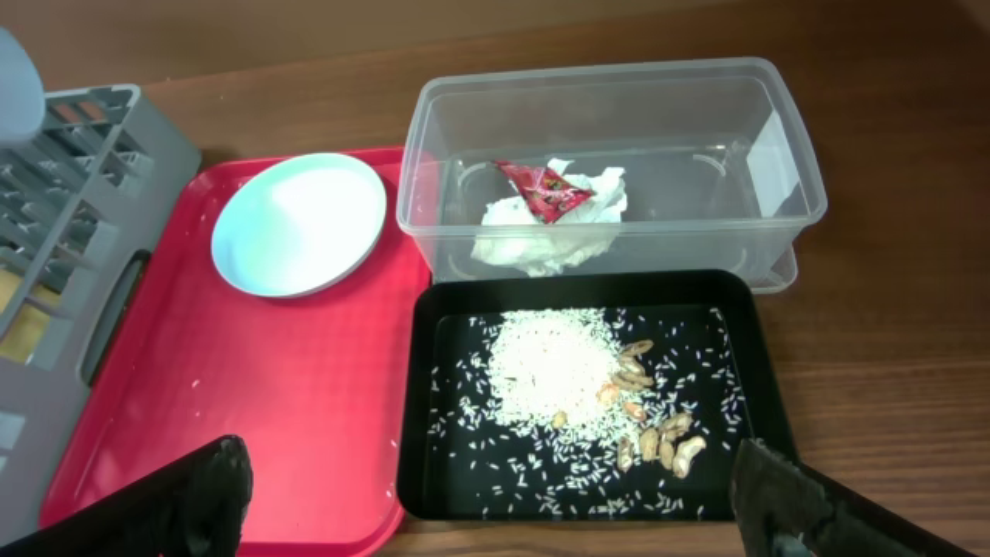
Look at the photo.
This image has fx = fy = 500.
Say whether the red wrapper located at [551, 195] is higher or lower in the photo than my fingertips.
Higher.

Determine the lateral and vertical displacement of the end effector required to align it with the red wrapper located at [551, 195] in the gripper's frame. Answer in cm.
Right: 5.2 cm and down: 4.9 cm.

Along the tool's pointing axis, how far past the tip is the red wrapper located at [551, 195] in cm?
~36.6 cm.

